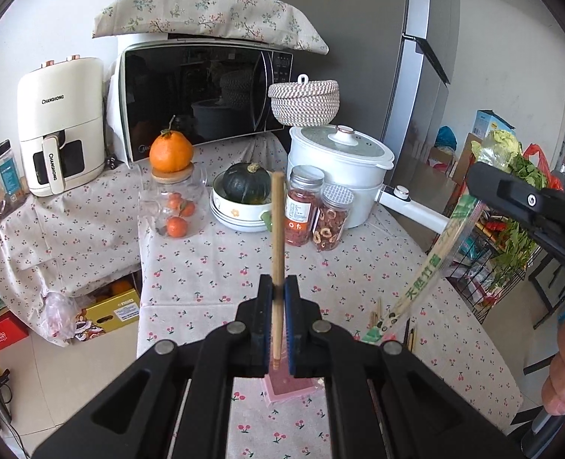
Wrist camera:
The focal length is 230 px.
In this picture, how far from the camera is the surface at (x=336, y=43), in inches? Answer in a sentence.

The surface at (x=336, y=43) appears at a camera distance of 22.0 inches.

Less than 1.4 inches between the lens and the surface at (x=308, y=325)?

no

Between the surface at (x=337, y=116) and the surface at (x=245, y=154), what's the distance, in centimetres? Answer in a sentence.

The Euclidean distance from the surface at (x=337, y=116) to the surface at (x=245, y=154) measures 33.5 centimetres.

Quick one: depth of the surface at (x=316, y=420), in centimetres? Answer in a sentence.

Along the camera's viewing axis, the surface at (x=316, y=420) is 21.2 centimetres out.

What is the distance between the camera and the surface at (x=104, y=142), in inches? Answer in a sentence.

From where the picture was taken, the surface at (x=104, y=142) is about 15.9 inches away.

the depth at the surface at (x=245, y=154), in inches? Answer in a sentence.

Looking through the camera, the surface at (x=245, y=154) is about 25.8 inches away.

